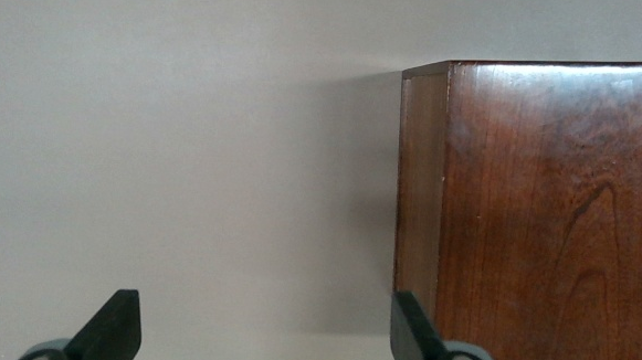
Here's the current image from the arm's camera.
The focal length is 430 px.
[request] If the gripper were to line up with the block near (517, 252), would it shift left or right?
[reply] Right.
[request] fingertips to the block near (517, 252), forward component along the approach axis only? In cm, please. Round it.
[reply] About 25 cm.
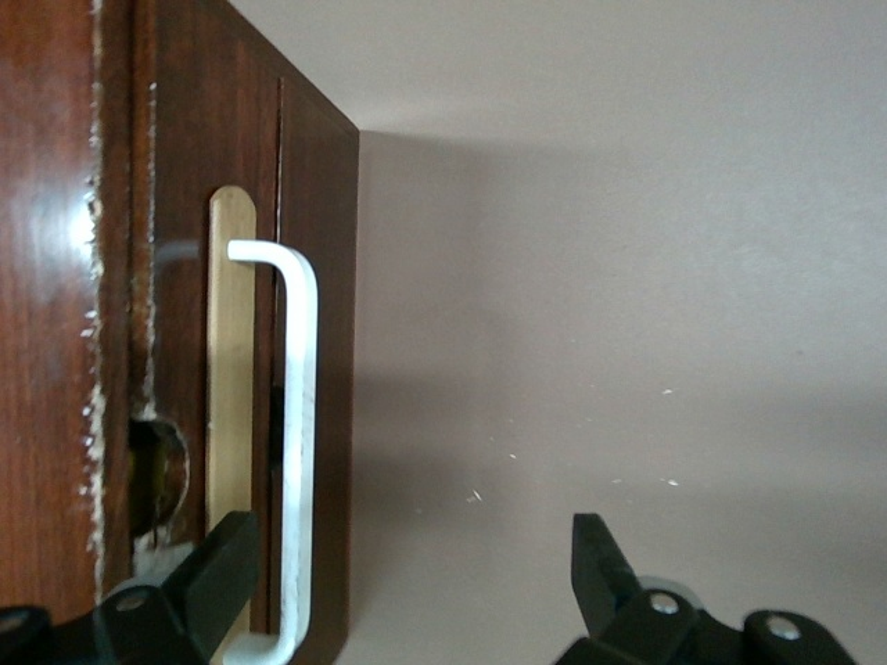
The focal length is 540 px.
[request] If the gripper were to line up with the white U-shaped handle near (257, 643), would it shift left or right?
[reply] Left.
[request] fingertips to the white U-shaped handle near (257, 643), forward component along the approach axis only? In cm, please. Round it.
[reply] About 4 cm.
